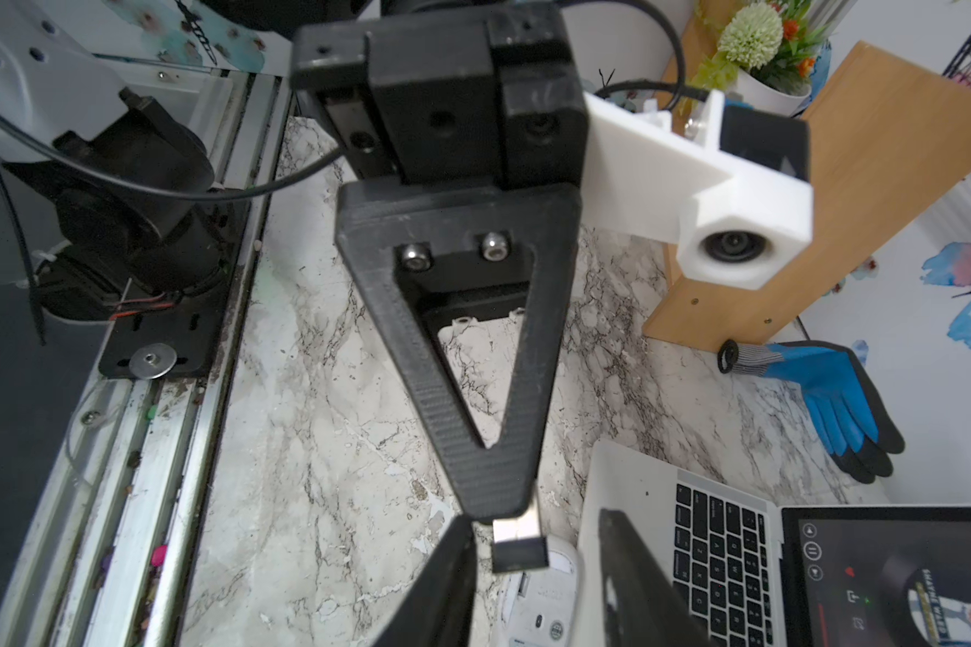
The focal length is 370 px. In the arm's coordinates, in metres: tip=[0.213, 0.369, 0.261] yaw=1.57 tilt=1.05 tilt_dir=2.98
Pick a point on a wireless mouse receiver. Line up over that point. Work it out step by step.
Wireless mouse receiver: pixel (516, 544)
Going straight down, the gripper lands at: (532, 537)
Gap right in the image ≈ -0.007 m
Gap up in the image ≈ -0.002 m
Image right, in the arm's axes = (cos(yaw), sin(yaw)) = (cos(1.57), sin(1.57)) = (0.001, 1.000)
Image up, in the arm's axes = (-sin(yaw), cos(yaw)) = (-1.000, 0.001)
Move = gap right × image right + gap up × image up = -0.007 × (0.001, 1.000) + (-0.002) × (-1.000, 0.001) = (0.002, -0.007) m
Goal = tip + move = (0.213, 0.369) + (0.002, -0.007) = (0.215, 0.362) m
Distance to move = √(0.002² + (-0.007)²) = 0.007 m
Lined up already (within 0.02 m)? 0.007 < 0.02, so yes
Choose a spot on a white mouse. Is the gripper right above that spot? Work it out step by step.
White mouse: pixel (541, 616)
Going straight down, the gripper lands at: (532, 537)
Gap right in the image ≈ 0.072 m
Gap up in the image ≈ -0.031 m
Image right, in the arm's axes = (cos(yaw), sin(yaw)) = (cos(1.57), sin(1.57)) = (0.001, 1.000)
Image up, in the arm's axes = (-sin(yaw), cos(yaw)) = (-1.000, 0.001)
Move = gap right × image right + gap up × image up = 0.072 × (0.001, 1.000) + (-0.031) × (-1.000, 0.001) = (0.031, 0.072) m
Goal = tip + move = (0.213, 0.369) + (0.031, 0.072) = (0.244, 0.441) m
Distance to move = √(0.031² + 0.072²) = 0.078 m
Lined up (within 0.02 m)? 0.078 ≥ 0.02, so no
